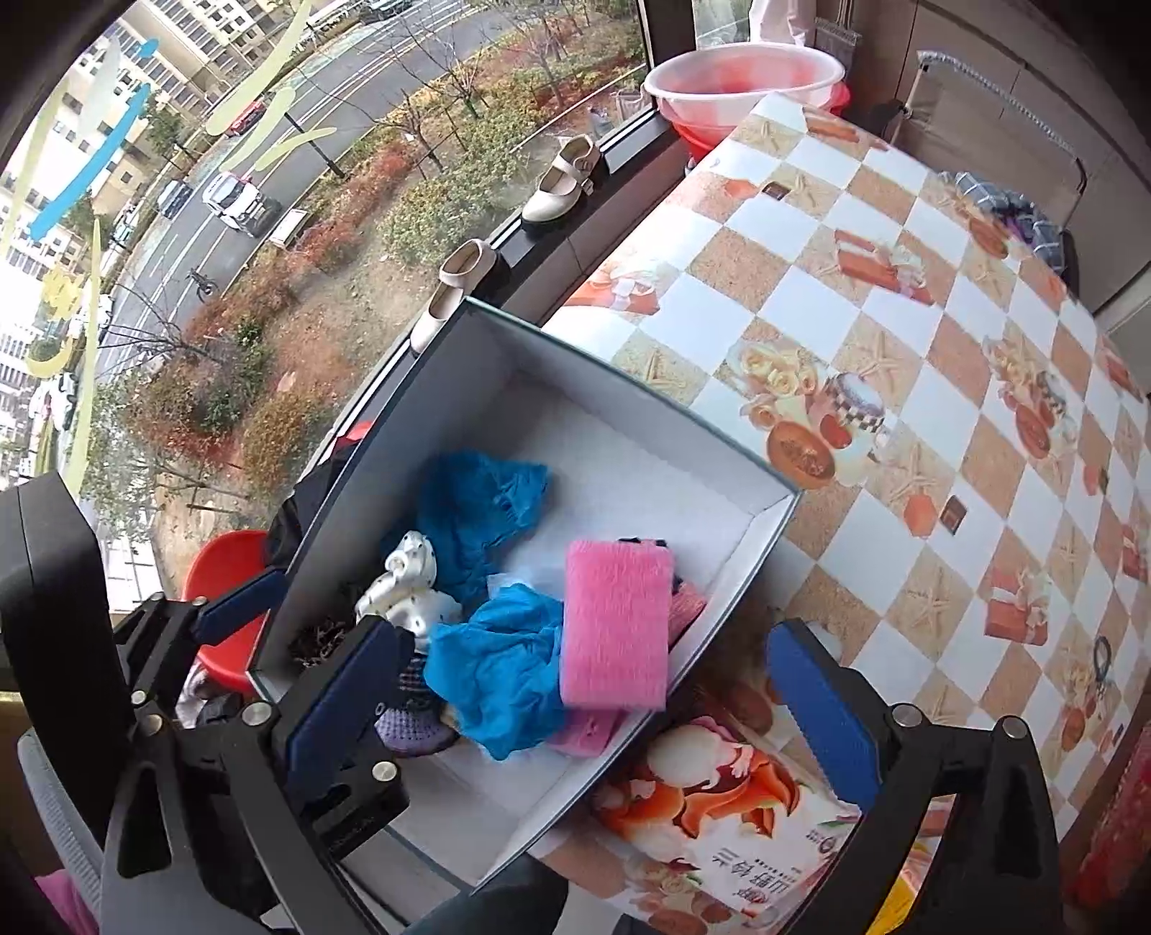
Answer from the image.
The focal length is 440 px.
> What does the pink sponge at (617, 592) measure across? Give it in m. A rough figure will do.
About 0.04 m across.
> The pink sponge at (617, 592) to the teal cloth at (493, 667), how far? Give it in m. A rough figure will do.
0.07 m or so.
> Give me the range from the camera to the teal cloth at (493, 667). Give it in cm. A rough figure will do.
Depth: 20 cm.
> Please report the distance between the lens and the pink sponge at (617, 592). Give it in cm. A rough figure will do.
19 cm or so.
